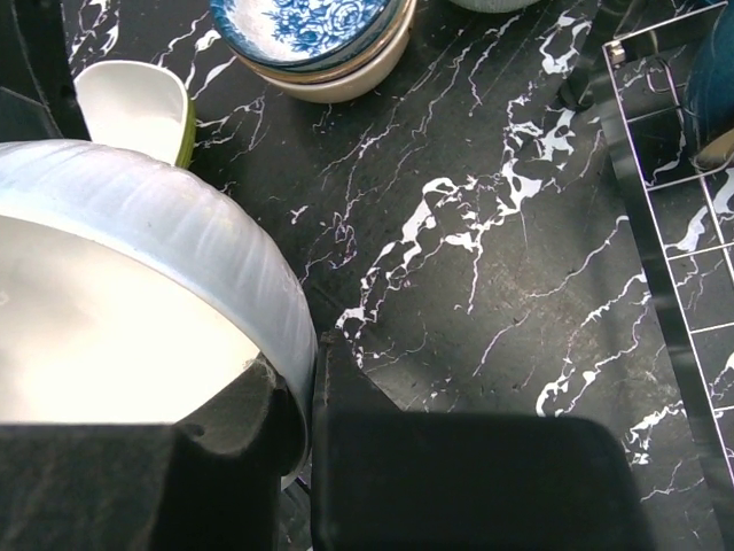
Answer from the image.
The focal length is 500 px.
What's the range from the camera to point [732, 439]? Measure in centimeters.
29.0 centimeters

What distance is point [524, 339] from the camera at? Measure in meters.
0.315 meters

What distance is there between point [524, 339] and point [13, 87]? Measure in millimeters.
287 millimeters

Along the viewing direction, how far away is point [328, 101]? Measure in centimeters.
31.4 centimeters

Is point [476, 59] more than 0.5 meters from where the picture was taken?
no

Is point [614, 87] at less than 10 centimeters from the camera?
no

